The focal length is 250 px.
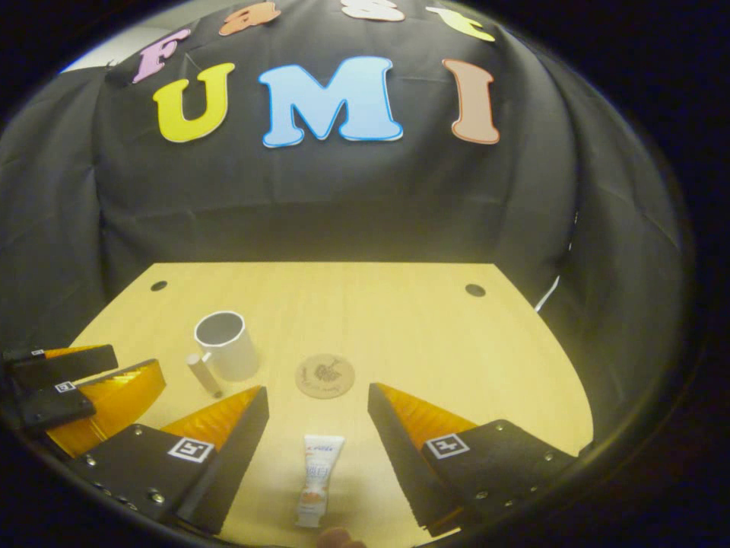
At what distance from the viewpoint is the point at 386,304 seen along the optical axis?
0.52 m

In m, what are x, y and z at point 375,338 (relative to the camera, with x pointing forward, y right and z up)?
(0.425, 0.021, -0.129)

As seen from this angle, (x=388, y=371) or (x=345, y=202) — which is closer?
(x=388, y=371)

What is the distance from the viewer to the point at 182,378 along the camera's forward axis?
0.27m

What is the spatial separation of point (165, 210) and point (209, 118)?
0.40m

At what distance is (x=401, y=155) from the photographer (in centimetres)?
54.0

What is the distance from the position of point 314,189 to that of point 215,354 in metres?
0.52

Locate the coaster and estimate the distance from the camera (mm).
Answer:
[325,374], 335 mm

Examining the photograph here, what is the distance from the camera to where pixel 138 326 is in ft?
1.19

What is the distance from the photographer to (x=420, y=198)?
0.60 metres

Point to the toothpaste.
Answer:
[318, 479]

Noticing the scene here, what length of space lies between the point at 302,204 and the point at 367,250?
235mm

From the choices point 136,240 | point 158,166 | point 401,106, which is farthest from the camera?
point 136,240

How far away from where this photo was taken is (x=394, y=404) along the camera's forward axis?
115 mm

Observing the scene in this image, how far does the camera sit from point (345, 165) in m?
0.57

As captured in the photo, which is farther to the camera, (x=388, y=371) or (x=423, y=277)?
(x=423, y=277)

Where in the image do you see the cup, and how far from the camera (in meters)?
[226, 346], 0.256 meters

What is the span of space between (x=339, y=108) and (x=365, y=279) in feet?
1.65

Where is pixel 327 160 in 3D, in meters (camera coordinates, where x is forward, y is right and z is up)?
(0.564, -0.084, 0.332)

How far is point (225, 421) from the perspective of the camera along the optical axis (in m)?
0.08
